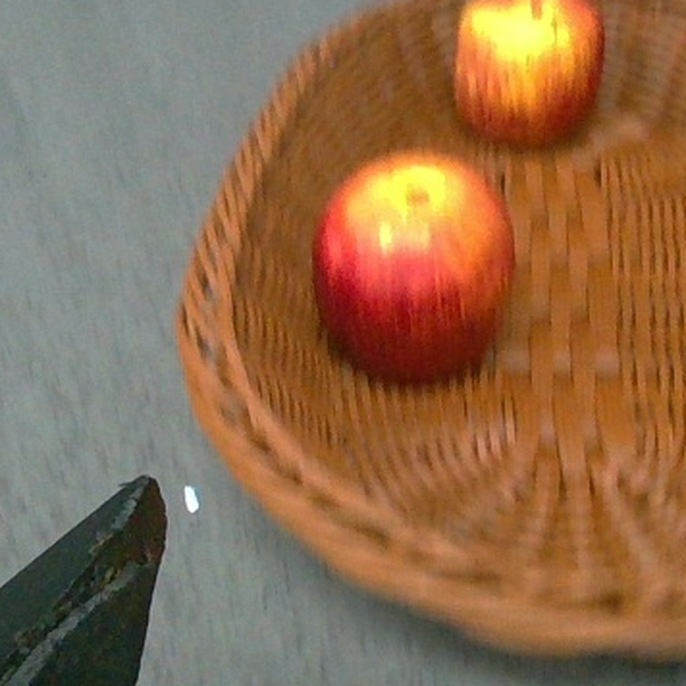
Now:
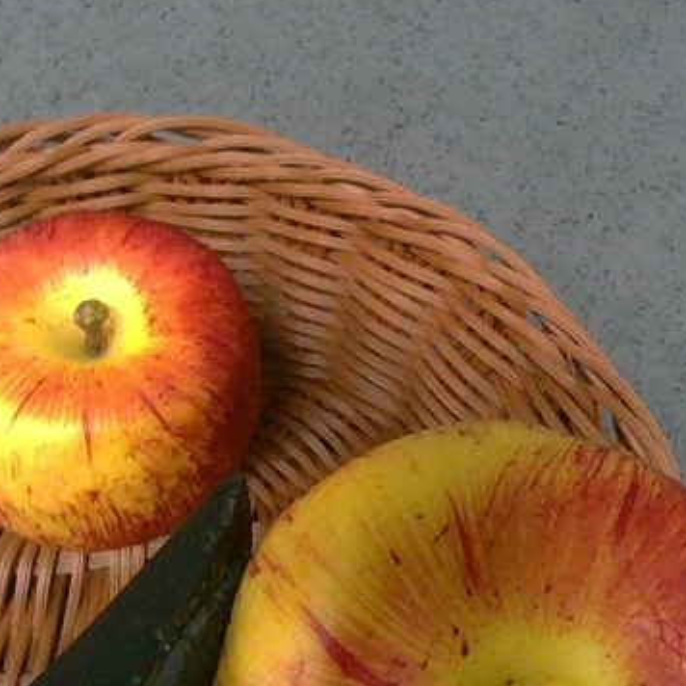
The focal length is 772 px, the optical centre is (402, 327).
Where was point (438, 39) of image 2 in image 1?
hidden
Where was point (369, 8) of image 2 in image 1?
out of view
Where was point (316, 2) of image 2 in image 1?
out of view
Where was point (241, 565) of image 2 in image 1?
on the gripper
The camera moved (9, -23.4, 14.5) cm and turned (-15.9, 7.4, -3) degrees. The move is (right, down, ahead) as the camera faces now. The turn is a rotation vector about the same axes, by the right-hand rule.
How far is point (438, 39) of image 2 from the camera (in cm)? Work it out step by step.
In image 1: hidden, so can't triangulate
Depth by eye ≈ 31.8 cm
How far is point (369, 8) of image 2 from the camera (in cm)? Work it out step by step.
In image 1: out of view, so can't triangulate
Depth by eye ≈ 32.2 cm
